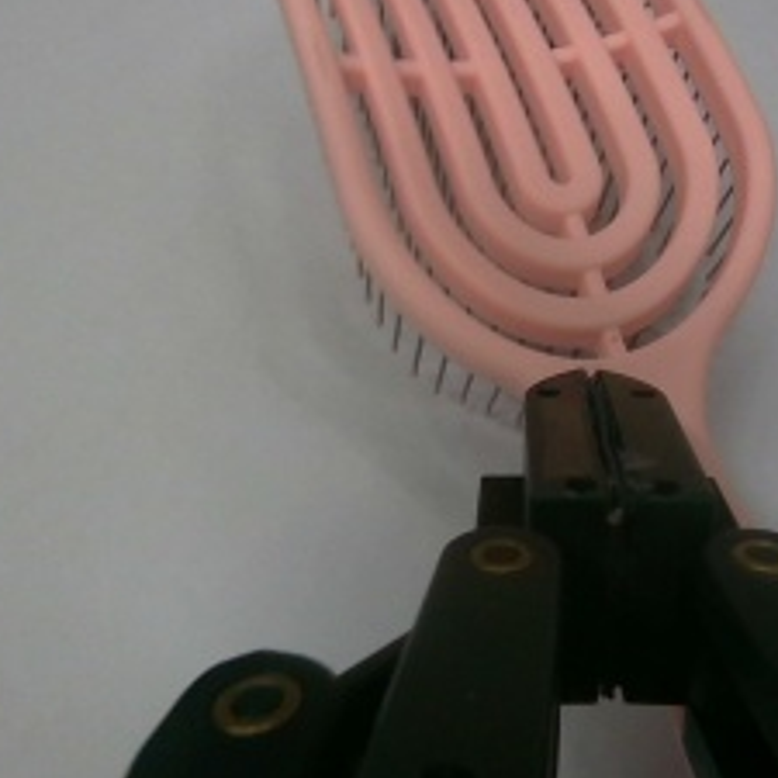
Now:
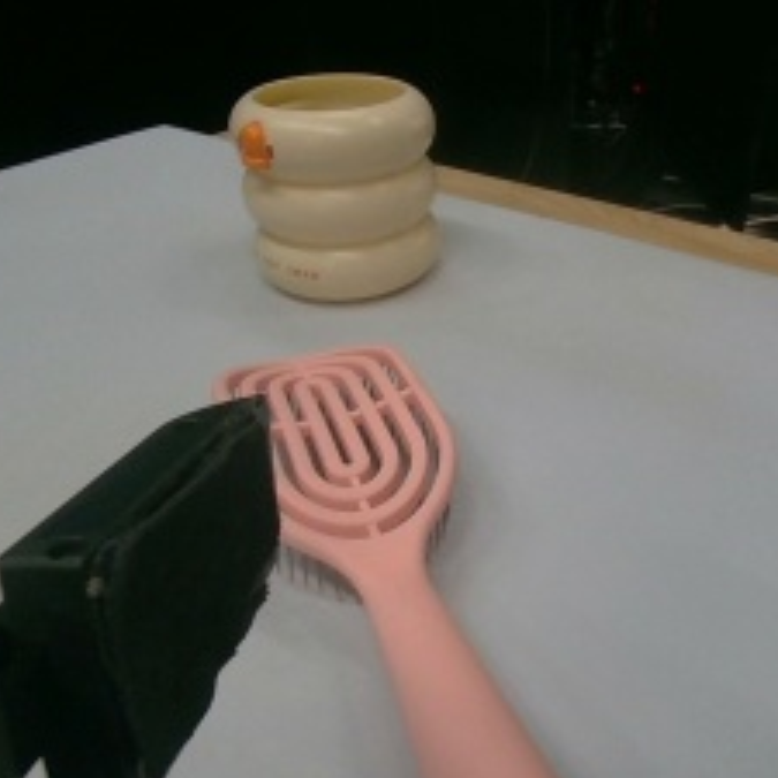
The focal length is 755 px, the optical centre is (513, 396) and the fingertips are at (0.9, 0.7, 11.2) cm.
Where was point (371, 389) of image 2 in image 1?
[592, 0]
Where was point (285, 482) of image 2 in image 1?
[435, 208]
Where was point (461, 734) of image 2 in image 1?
out of view
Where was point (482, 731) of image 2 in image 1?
out of view
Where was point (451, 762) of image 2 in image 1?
out of view
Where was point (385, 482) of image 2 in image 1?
[634, 234]
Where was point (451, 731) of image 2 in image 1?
out of view
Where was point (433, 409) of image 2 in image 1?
[732, 78]
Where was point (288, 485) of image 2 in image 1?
[442, 217]
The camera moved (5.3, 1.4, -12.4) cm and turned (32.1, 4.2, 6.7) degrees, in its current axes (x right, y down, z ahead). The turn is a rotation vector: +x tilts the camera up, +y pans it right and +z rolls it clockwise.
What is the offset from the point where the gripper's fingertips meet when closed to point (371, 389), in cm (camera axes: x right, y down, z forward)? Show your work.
Match in image 1: (592, 0)
Lens distortion: small
With the camera's turn undone = (592, 0) rotated by (-32.1, -4.2, -6.7) degrees = (512, 452)
Disparity in x = 512 − 371 = 141 px
Pixels from centre = 512 − 513 = -1 px
Depth = (focal length × move right − pixels from centre × move ahead) ÷ disparity = (755 × 5.3 − (-1) × (-12.4)) ÷ 141 = (4001.5 − 12.4) ÷ 141 = 3989.1 ÷ 141 = 28.3 cm
Right of the camera = (x − centre x) × depth ÷ focal length = (371 − 513) × 28.3 ÷ 755 = -5.3 cm
Down from the camera = (y − centre y) × depth ÷ focal length = (389 − 396) × 28.3 ÷ 755 = -0.3 cm
Offset = (right, down, depth) − fingertips = (-5.3, -0.3, 28.3) − (0.9, 0.7, 11.2) = (-6.2, -1.0, 17.1) cm
Between the fingers? no
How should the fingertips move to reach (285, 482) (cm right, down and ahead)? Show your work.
Match in image 1: (435, 208)
Lens distortion: small
With the camera's turn undone = (435, 208) rotated by (-32.1, -4.2, -6.7) degrees = (378, 657)
Disparity in y = 657 − 482 = 175 px
Pixels from centre = 657 − 396 = 261 px
Depth = (focal length × move down − pixels from centre × move ahead) ÷ disparity = (755 × 1.4 − 261 × (-12.4)) ÷ 175 = (1057 − (-3236.4)) ÷ 175 = 4293.4 ÷ 175 = 24.5 cm
Right of the camera = (x − centre x) × depth ÷ focal length = (285 − 513) × 24.5 ÷ 755 = -7.4 cm
Down from the camera = (y − centre y) × depth ÷ focal length = (482 − 396) × 24.5 ÷ 755 = 2.8 cm
Offset = (right, down, depth) − fingertips = (-7.4, 2.8, 24.5) − (0.9, 0.7, 11.2) = (-8.3, 2.1, 13.3) cm
Between the fingers? no
